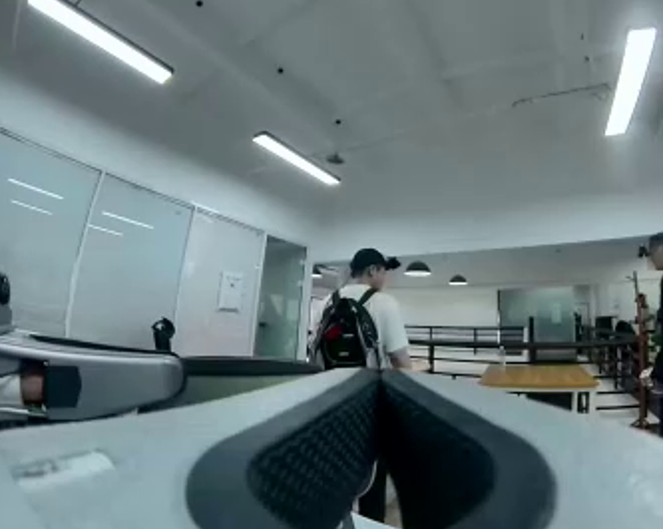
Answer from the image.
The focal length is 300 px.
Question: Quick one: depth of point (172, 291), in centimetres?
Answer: 322.8

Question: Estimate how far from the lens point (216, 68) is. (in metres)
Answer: 2.728

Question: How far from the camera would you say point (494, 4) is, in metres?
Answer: 1.603

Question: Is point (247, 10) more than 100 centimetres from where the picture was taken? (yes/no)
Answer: Yes.

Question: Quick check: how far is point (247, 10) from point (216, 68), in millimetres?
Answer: 823

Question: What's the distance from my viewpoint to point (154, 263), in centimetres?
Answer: 308.2

